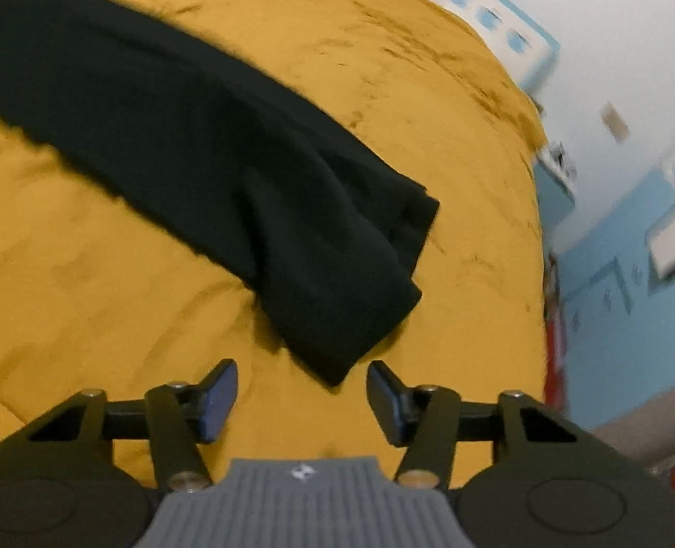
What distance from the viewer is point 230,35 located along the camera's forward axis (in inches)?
19.51

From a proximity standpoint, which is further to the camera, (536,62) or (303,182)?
(536,62)

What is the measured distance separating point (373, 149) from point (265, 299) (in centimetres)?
30.6

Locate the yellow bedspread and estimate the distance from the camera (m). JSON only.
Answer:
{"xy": [21, 290], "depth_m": 0.142}

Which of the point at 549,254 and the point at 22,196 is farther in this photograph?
the point at 549,254

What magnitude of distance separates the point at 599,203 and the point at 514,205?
62.39 inches

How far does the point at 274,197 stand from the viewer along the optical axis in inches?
11.10

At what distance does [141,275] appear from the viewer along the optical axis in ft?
0.632

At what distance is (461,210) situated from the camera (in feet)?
1.618

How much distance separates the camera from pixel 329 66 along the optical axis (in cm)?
58.9

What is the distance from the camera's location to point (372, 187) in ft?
1.228

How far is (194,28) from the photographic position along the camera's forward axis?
45.8 cm

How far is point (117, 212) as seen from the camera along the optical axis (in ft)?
0.676

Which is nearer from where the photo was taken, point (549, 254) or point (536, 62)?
point (536, 62)

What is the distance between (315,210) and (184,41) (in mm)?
323

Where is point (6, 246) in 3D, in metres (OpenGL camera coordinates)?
(-0.168, 0.014, -0.147)

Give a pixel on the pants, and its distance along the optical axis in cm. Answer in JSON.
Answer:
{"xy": [183, 143], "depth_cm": 27.3}

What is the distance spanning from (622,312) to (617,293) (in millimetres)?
125

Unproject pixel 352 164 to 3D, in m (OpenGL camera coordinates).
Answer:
(0.015, 0.107, -0.375)
